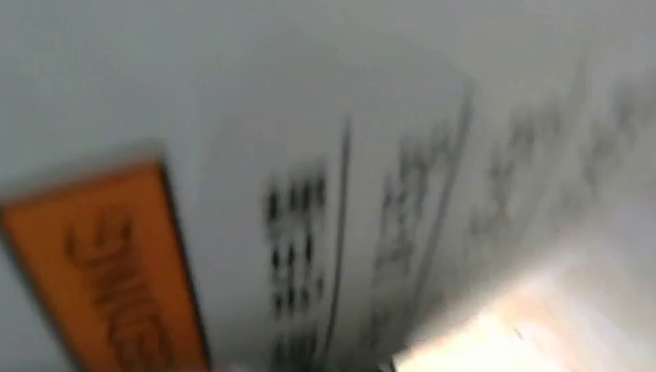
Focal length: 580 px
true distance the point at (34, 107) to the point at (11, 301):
2.2 centimetres
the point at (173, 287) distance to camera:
6.5 centimetres
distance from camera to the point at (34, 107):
4.8 centimetres
